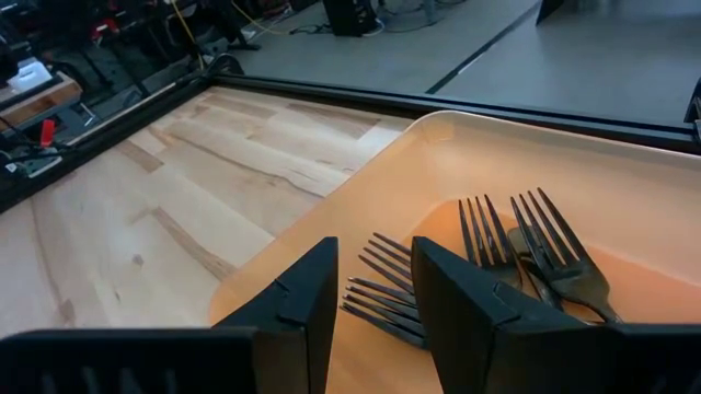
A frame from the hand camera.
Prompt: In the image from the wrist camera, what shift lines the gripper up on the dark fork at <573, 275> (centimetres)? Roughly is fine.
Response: right 10 centimeters, down 5 centimeters

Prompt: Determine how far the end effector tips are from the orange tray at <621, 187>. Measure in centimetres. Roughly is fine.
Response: 14 centimeters

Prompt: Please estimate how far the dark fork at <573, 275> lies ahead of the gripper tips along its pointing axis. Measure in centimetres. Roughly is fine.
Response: 6 centimeters

